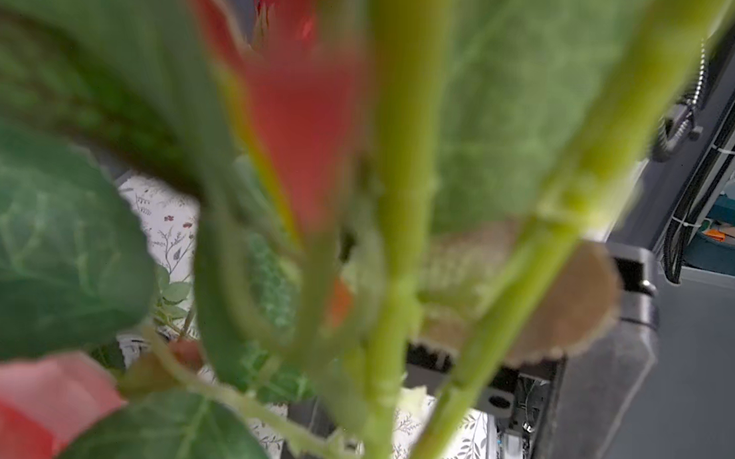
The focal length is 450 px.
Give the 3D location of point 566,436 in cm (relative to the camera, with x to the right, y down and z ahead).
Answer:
(5.0, 4.9, 10.8)

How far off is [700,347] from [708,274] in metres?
0.185

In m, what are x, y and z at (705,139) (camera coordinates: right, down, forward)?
(0.506, -0.124, 0.669)

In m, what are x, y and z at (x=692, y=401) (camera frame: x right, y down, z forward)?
(0.421, 0.209, 0.553)

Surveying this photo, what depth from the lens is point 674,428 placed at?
20.58 inches

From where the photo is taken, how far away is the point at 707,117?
0.653 m

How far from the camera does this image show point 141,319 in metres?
0.078

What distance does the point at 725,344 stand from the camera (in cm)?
63.3

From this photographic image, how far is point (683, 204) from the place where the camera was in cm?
71.2

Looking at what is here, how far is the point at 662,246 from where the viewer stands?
0.765m

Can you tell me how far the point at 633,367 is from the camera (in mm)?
111

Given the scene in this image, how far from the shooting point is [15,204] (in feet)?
0.205

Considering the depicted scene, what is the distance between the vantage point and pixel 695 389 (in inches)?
22.36
